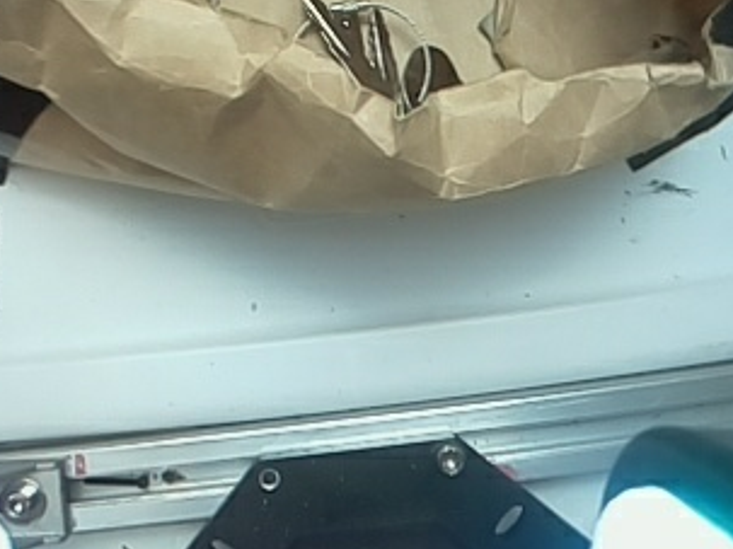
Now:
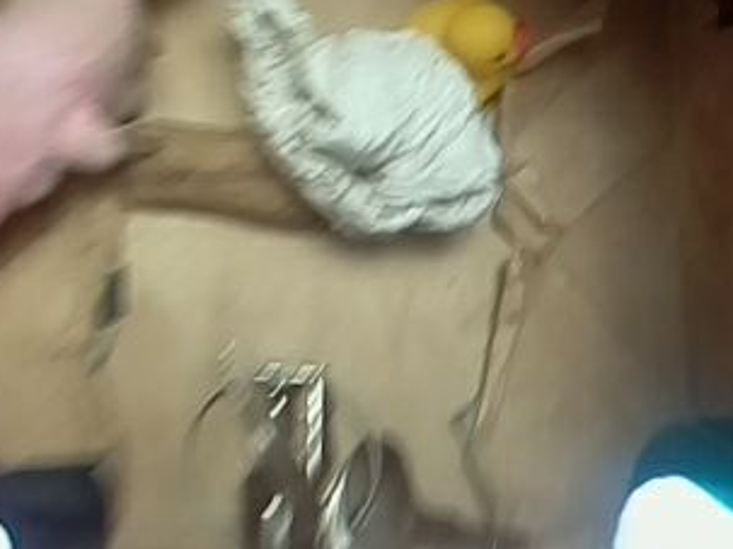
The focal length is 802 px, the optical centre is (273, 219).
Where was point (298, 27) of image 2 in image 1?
out of view
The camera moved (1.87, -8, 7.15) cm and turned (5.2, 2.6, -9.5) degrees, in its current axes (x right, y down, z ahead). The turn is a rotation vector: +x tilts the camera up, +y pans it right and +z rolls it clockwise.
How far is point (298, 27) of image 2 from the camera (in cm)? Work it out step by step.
Same point in image 1: out of view, so can't triangulate
Depth by eye ≈ 19.4 cm
